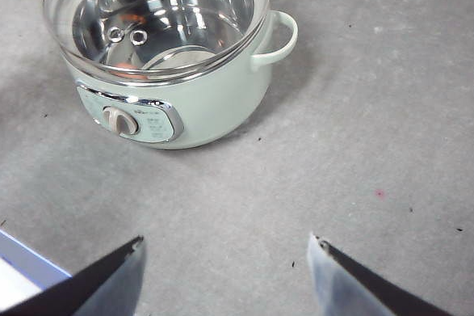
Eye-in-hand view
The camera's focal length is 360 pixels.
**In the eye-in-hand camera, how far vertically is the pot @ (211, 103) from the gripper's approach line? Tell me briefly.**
Estimate: 3 mm up.

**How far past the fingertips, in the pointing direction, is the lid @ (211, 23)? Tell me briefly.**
406 mm.

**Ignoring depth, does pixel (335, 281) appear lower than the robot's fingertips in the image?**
Yep.

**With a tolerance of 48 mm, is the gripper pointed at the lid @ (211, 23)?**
Nope.

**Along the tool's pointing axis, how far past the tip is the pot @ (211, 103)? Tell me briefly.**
271 mm ahead.

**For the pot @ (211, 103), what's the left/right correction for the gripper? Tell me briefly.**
Probably 23 mm to the left.

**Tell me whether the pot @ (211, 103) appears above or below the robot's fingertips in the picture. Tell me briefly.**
In the picture, the pot @ (211, 103) is above the robot's fingertips.

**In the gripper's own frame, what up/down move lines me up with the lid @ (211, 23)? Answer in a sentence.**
Move the gripper 85 mm up.

